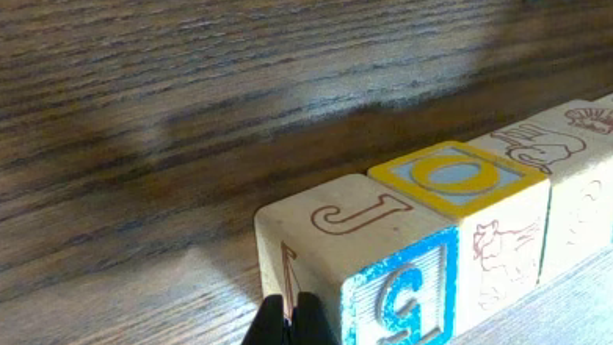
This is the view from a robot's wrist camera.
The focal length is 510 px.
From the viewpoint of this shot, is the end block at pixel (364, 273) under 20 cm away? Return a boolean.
true
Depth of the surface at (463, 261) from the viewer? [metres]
0.103 m
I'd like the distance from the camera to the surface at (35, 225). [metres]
0.086 m
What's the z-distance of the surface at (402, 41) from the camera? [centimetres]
11.8 cm
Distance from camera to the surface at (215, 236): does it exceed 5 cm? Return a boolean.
true
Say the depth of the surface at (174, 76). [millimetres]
91 mm
